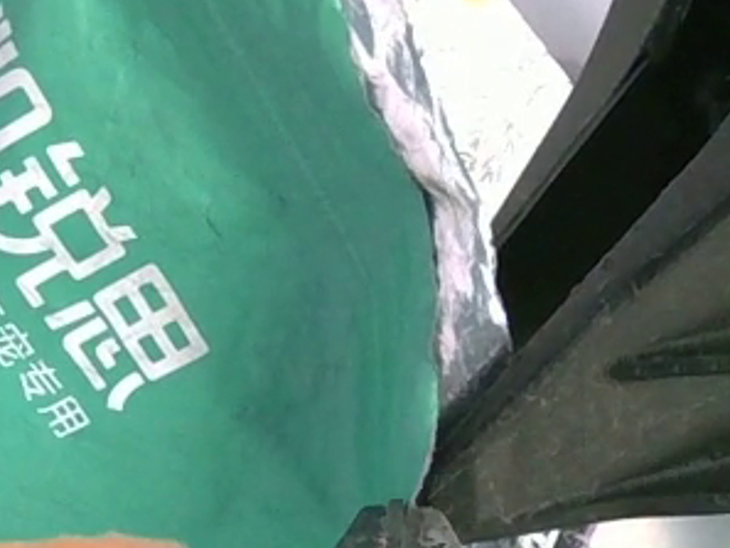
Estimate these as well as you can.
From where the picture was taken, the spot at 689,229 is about 0.139 meters away.
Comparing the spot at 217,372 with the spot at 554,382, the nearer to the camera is the spot at 554,382.
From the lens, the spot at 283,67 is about 0.151 meters away.
